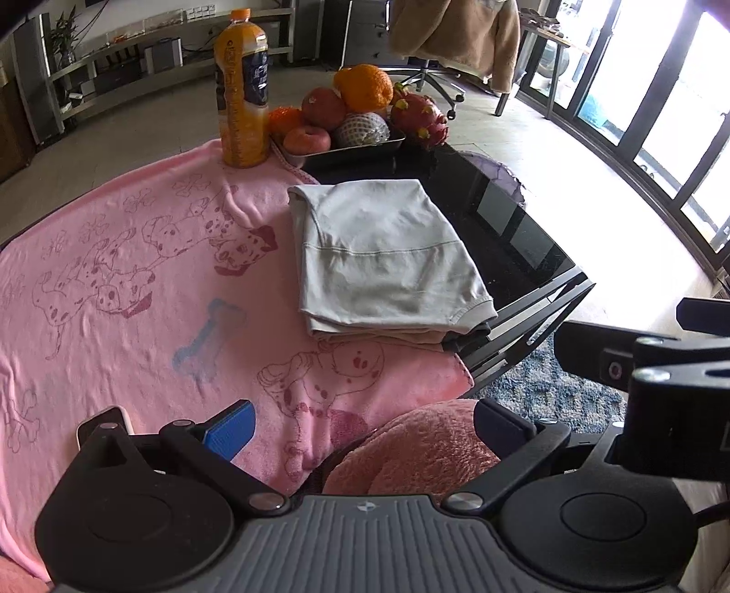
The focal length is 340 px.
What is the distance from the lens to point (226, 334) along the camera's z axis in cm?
35.7

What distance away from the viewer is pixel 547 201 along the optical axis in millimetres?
1275

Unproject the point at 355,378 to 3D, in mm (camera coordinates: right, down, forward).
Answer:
(-12, 56, 350)

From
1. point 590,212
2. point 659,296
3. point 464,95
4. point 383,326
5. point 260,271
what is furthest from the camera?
point 464,95

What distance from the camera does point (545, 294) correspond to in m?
0.460

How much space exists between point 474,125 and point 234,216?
165.0cm

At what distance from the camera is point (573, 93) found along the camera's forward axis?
177.7 cm

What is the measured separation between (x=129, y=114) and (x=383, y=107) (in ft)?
6.178

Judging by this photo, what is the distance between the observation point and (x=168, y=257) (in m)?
0.402

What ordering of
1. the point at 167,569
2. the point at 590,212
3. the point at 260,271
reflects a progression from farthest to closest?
the point at 590,212, the point at 260,271, the point at 167,569

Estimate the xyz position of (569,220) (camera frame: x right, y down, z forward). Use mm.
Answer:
(873, -444, 1230)

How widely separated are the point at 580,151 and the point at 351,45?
65.07 inches

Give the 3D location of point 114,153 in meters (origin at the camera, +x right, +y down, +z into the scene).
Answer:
(-1.203, -0.817, 1.141)

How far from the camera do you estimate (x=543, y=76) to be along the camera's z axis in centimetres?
186.2

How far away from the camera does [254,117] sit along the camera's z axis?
0.459 metres

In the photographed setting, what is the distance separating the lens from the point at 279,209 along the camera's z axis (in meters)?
0.477

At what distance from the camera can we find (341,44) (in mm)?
1652

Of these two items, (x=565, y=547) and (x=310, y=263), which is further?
(x=310, y=263)

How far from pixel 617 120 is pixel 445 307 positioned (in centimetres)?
261.7

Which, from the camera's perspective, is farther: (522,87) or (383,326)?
(522,87)

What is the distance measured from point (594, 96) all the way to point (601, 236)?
1.532 meters

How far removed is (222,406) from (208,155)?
0.483 metres

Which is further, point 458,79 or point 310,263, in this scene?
point 458,79
